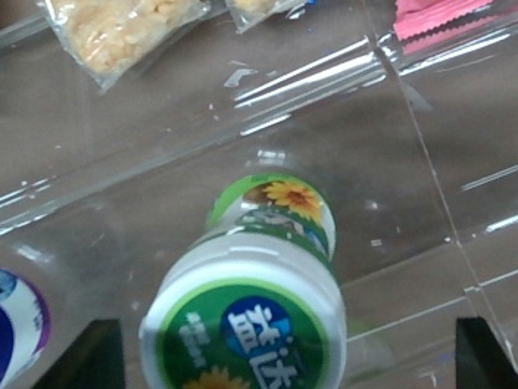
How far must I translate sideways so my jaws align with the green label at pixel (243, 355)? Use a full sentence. To line the gripper up with the green label at pixel (243, 355), it needs to move 1.3 cm left.
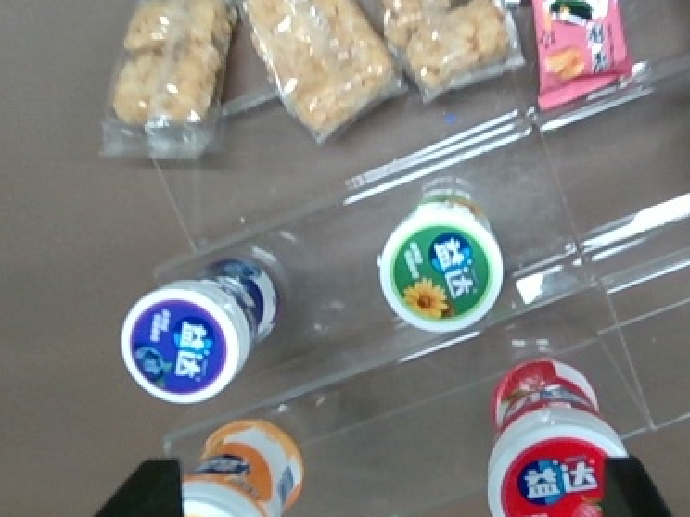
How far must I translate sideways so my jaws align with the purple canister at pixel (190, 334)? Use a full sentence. To line the gripper up with the purple canister at pixel (190, 334), it needs to move 10.7 cm left.
